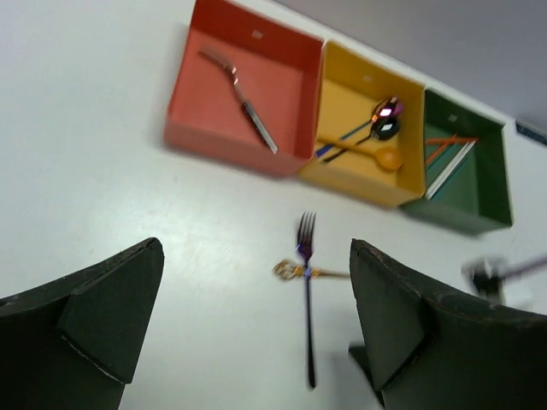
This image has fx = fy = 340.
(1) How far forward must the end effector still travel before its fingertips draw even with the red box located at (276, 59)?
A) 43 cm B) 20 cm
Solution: A
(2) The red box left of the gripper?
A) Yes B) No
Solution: B
